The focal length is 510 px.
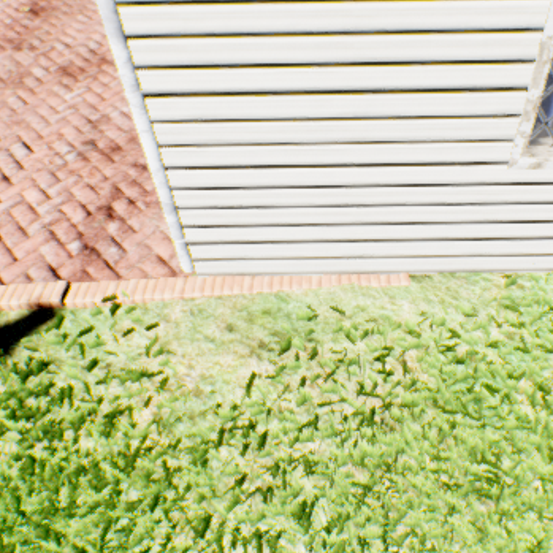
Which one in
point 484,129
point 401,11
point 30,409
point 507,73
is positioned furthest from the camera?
point 30,409

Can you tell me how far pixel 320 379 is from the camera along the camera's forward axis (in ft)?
10.4

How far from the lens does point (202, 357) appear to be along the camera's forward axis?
11.3 ft

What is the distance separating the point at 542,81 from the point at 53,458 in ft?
11.0

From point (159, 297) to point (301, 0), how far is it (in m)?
2.36

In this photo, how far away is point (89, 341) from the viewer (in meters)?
3.59

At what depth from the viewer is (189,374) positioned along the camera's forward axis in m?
3.38

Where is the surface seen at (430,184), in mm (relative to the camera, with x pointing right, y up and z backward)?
(969, 578, -3042)

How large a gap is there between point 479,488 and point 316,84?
2175mm

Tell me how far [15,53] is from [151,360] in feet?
19.0

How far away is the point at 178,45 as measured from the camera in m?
2.49

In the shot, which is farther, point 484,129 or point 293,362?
point 293,362

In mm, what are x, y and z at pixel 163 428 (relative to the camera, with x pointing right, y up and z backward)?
(-609, -825, -3130)

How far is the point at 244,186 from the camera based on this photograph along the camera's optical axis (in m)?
3.18

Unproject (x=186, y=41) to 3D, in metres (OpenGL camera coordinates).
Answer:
(-0.45, 1.19, -2.47)

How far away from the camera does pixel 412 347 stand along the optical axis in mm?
3236

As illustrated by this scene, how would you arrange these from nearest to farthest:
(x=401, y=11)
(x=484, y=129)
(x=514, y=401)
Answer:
(x=401, y=11)
(x=484, y=129)
(x=514, y=401)

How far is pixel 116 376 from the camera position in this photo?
3413 millimetres

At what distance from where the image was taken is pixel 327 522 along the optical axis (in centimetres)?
260

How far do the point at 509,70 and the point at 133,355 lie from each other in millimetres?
2885

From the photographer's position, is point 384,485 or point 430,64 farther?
point 384,485

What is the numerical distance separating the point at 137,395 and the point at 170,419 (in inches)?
11.4

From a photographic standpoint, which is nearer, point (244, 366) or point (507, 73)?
point (507, 73)
